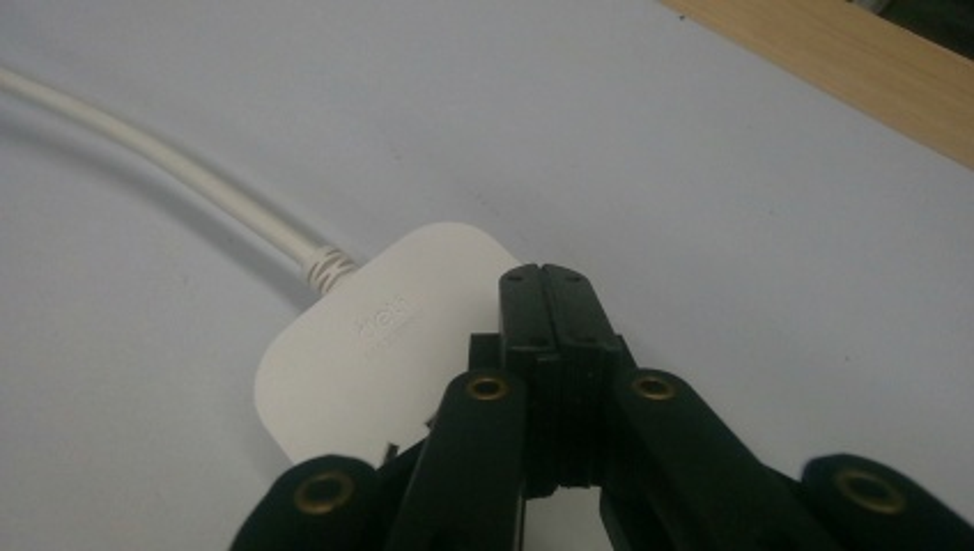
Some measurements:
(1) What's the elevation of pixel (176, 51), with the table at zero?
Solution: 0.000 m
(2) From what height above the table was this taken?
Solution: 0.139 m
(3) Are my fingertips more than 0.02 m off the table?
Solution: Yes
